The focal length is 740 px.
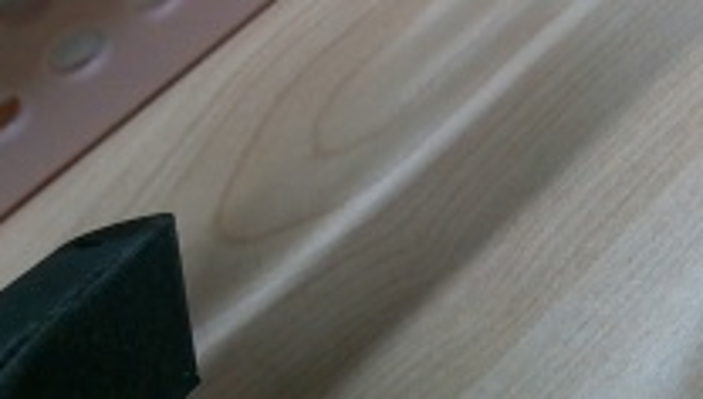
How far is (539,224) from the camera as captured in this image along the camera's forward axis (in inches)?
4.67

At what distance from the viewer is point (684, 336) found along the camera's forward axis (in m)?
0.108

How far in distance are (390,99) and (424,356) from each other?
0.045m

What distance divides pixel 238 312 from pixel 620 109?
0.073 metres

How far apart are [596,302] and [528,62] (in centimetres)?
4.4

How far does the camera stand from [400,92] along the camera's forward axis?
131mm

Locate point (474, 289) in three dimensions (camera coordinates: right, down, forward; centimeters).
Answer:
(2.0, 1.5, 11.7)

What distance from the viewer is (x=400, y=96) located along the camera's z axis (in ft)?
0.428

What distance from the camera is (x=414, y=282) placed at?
0.120 metres

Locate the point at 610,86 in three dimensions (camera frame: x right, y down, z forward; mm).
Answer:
(45, -20, 124)

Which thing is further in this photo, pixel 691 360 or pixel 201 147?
pixel 201 147

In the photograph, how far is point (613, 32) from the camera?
127 mm

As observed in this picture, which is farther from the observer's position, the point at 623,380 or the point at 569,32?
the point at 569,32

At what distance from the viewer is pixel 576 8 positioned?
13.0 centimetres

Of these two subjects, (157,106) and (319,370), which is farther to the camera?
(157,106)

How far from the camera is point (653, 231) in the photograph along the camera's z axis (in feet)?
0.376

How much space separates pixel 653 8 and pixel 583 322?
2.31 inches

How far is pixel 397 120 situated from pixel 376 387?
1.80 inches

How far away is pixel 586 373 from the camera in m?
0.110

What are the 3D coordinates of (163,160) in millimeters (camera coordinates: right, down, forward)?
(-32, -7, 135)
